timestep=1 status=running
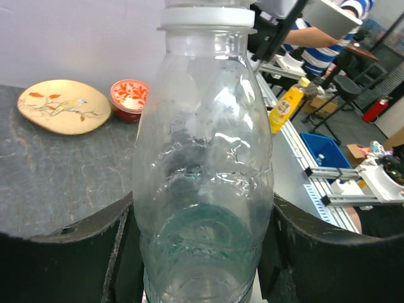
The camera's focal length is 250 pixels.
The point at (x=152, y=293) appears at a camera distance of 9.6 cm.
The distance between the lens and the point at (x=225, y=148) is 7.8 cm.
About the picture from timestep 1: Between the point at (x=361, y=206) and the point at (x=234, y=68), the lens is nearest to the point at (x=234, y=68).
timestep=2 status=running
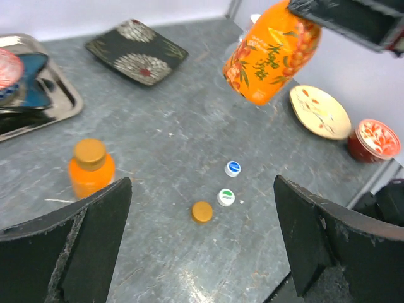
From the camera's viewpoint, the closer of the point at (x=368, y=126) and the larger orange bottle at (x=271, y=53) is the larger orange bottle at (x=271, y=53).
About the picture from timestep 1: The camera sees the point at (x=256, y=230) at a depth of 8.6 cm.
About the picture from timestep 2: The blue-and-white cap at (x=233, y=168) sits 51.2 cm from the camera.
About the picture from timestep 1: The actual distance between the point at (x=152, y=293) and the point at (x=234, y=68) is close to 9.0 cm.
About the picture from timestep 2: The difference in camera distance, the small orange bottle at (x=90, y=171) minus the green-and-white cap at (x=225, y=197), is -13.6 cm.
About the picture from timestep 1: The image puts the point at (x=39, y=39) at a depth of 59.9 cm.
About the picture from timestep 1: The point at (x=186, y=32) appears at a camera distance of 7.6 cm.
